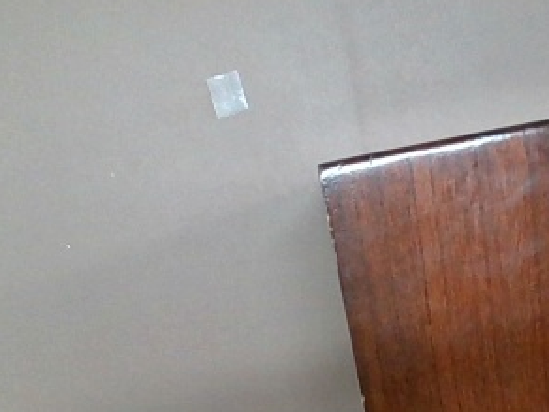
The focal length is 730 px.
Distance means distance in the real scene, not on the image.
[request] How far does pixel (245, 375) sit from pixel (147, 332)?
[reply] Close to 8.2 centimetres.
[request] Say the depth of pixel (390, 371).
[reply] That's 33.6 centimetres.
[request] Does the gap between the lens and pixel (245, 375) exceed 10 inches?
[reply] Yes
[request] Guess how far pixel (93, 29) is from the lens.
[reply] That's 56.1 centimetres.
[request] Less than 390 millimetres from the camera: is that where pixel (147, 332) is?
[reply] No
